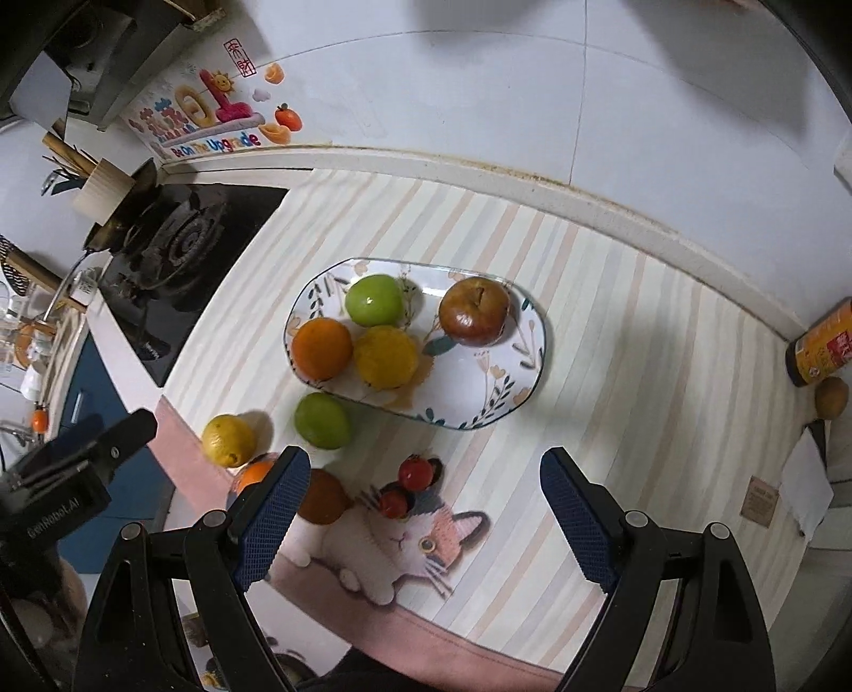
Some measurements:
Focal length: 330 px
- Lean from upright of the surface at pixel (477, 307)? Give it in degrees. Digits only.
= 81
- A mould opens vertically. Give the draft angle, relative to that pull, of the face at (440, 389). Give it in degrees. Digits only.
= 81
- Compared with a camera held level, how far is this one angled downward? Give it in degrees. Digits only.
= 66
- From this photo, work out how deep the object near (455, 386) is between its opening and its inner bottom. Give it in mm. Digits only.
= 21
